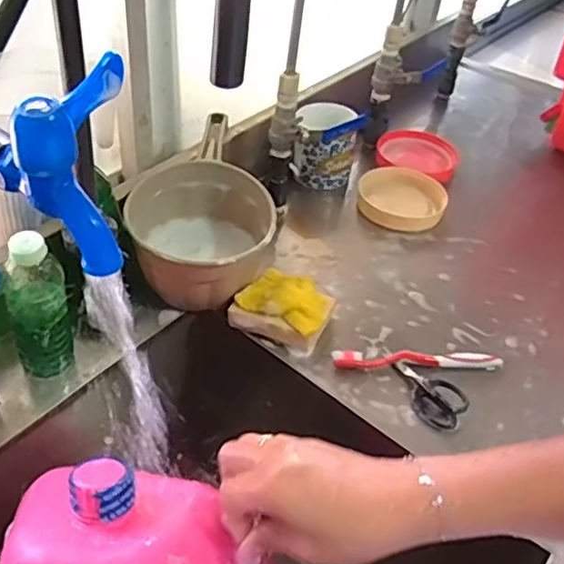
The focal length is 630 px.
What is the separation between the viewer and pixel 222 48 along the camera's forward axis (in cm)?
33.9

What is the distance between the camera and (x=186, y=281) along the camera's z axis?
0.676 meters

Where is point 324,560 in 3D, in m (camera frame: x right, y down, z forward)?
(0.024, 0.164, 0.384)

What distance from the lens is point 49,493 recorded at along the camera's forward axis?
0.423 m

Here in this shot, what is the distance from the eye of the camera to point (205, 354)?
2.860 feet

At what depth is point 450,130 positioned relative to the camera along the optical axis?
115.1 cm

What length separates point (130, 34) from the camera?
2.403 ft

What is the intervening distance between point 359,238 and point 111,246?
1.964ft

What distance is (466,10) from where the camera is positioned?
3.483 feet

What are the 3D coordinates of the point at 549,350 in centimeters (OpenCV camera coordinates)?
(30.5, 7.7, 75.9)

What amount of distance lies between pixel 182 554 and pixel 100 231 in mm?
226

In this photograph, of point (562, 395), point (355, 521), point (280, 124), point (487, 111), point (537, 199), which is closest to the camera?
point (355, 521)

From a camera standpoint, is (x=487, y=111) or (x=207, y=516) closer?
(x=207, y=516)

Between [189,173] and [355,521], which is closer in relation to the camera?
[355,521]

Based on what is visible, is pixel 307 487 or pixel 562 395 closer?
pixel 307 487

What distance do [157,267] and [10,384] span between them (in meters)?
0.195

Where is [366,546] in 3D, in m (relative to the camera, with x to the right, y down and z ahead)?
(0.048, 0.153, 0.381)

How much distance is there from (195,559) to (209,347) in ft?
1.539

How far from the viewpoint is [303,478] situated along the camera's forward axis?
38.9cm

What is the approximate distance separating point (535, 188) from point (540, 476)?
2.286 feet

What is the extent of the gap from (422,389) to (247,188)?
304mm

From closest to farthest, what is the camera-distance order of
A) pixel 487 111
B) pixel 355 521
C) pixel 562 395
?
pixel 355 521 < pixel 562 395 < pixel 487 111

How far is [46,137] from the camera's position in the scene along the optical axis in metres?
0.274
